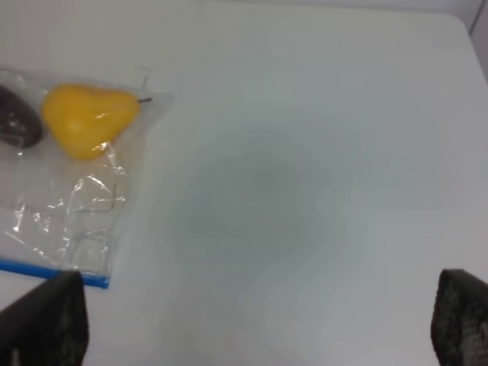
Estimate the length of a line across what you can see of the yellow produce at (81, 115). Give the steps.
True span ~ 7.6 cm
Opposite edges: (58, 142), (106, 89)
Span in the image = sqrt((106 - 58)**2 + (142 - 89)**2) = 72 px
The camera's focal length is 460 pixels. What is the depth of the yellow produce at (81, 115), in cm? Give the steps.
Depth = focal length * true span / span in the image = 460 * 7.6 / 72 = 48.6 cm
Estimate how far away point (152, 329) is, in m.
0.38
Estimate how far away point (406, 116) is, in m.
0.53
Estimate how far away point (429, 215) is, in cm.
44.5
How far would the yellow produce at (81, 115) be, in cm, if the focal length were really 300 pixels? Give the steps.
Depth = focal length * true span / span in the image = 300 * 7.6 / 72 = 31.7 cm
